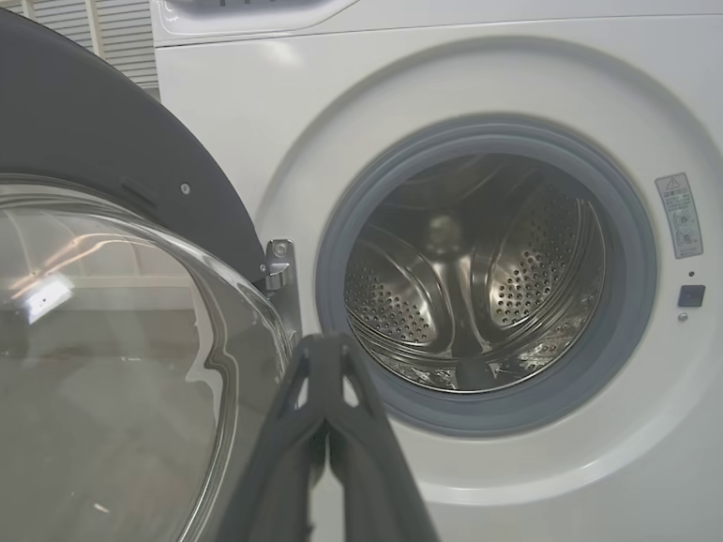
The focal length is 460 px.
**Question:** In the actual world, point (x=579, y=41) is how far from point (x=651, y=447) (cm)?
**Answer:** 38.9 cm

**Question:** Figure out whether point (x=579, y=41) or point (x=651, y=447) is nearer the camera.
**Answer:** point (x=579, y=41)

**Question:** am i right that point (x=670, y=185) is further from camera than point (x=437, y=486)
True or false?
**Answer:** false

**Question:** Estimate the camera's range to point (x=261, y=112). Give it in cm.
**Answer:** 39.0 cm

